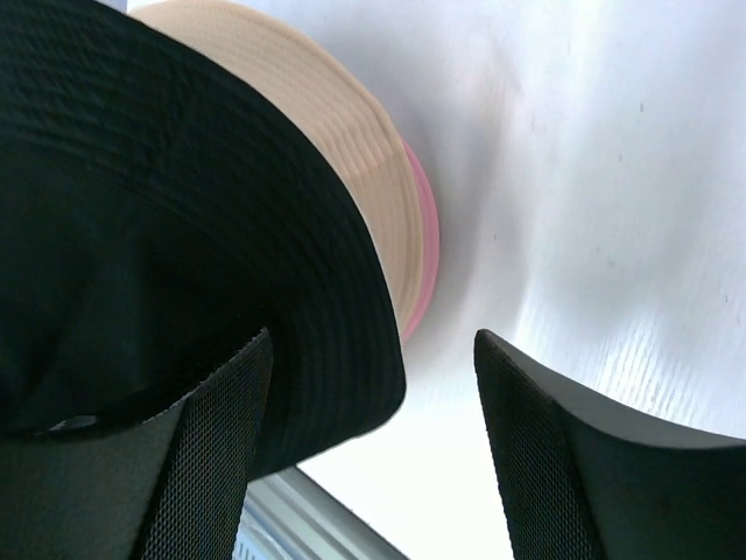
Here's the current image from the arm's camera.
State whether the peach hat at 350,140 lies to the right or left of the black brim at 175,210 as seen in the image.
right

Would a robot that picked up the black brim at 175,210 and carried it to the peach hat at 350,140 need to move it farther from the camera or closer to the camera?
farther

